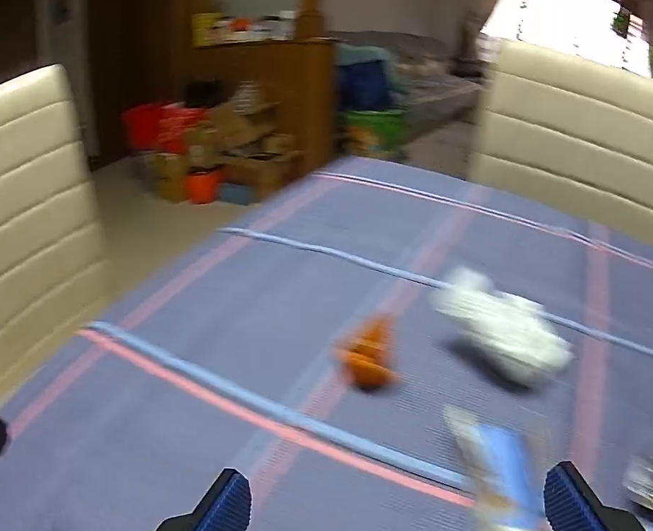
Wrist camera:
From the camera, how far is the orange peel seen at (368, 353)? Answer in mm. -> 256 millimeters
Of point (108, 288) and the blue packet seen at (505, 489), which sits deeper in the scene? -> point (108, 288)
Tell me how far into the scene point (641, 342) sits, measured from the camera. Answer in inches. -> 10.9 inches
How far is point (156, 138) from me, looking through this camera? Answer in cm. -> 244.9 centimeters
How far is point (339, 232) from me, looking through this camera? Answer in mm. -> 412 millimeters
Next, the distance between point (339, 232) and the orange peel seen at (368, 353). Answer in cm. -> 17.7 centimeters
